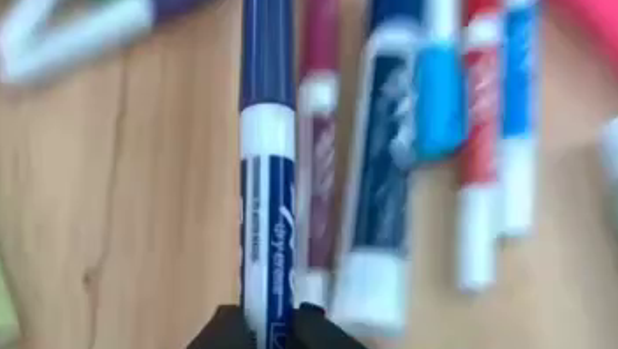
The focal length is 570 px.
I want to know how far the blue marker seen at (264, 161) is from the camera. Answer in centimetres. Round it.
Along the camera's viewing axis, the blue marker seen at (264, 161) is 11 centimetres out.

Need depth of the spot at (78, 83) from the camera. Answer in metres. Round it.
The spot at (78, 83) lies at roughly 0.17 metres from the camera.

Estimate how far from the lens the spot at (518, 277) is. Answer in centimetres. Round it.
Along the camera's viewing axis, the spot at (518, 277) is 17 centimetres out.

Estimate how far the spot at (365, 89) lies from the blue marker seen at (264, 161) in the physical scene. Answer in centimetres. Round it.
The distance separating the blue marker seen at (264, 161) and the spot at (365, 89) is roughly 7 centimetres.

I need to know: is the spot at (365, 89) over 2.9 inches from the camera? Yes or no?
Yes

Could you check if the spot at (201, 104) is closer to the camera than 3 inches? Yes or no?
No

